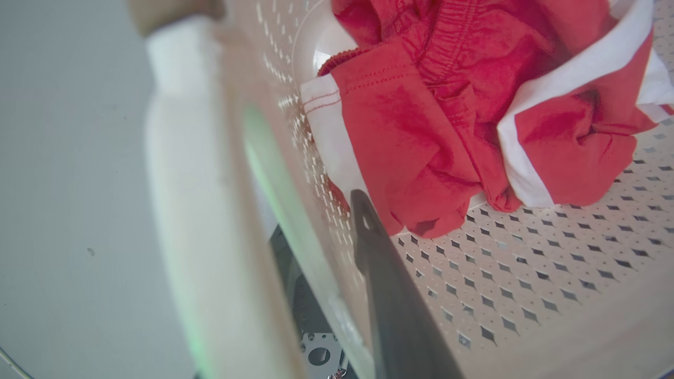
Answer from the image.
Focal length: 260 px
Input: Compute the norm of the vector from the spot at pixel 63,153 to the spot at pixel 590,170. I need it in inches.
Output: 24.7
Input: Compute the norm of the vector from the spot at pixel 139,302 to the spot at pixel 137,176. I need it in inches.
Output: 8.9
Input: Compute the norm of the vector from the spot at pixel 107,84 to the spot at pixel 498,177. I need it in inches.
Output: 19.6
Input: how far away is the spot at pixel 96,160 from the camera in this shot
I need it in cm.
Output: 37.4
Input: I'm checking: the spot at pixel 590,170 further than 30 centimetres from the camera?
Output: No.
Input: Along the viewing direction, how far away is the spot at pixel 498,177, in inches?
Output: 8.4
